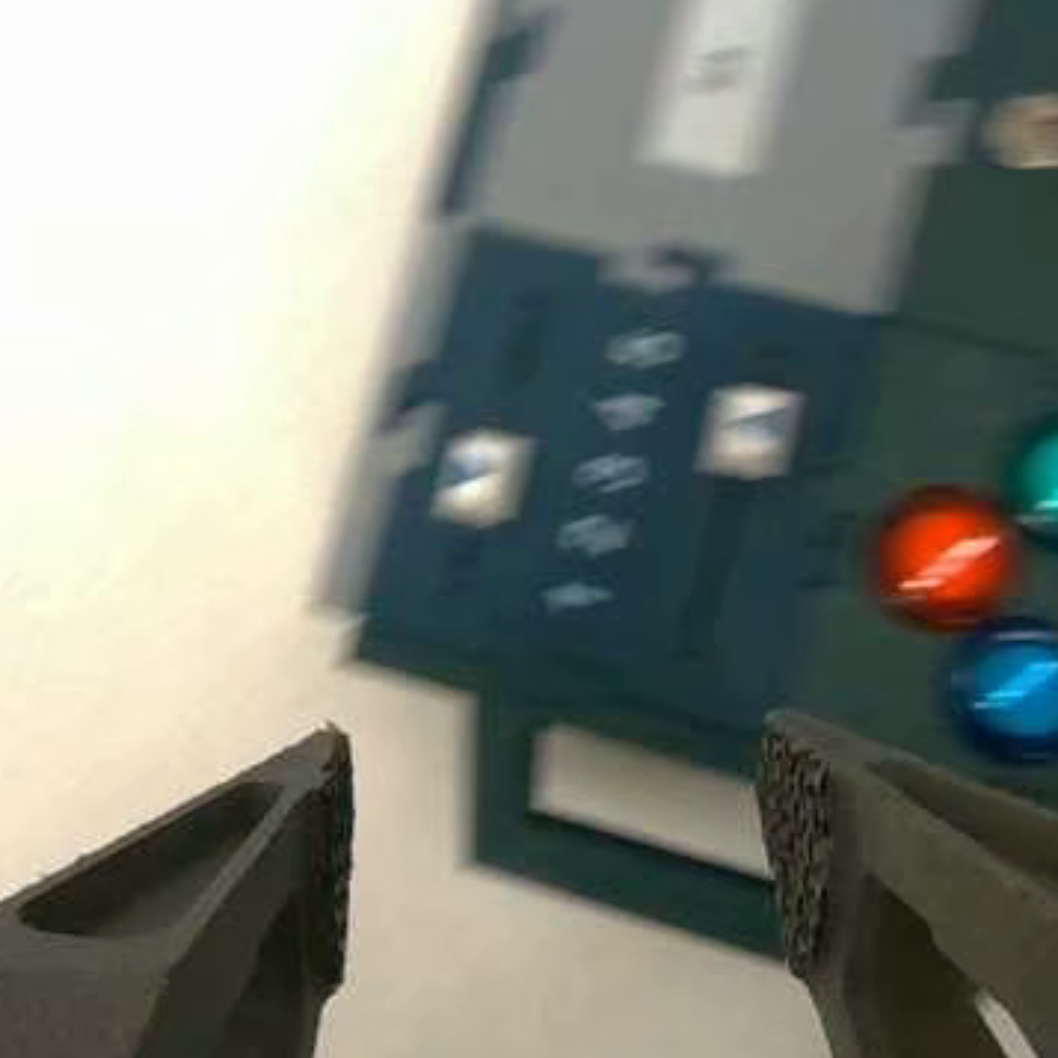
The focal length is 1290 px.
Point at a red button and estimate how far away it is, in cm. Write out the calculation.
Position in the image: (943, 540)
Edges: (878, 560), (1017, 560)
Size in the image = 1017 - 878 = 139 px
True size: about 2.9 cm
Distance from the camera = focal length * true size / size in the image = 1290 * 2.9 / 139 = 26.9 cm
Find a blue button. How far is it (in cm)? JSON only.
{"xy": [1023, 680], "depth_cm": 26.9}
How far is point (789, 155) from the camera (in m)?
0.29
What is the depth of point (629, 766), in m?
0.37
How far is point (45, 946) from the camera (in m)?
0.09
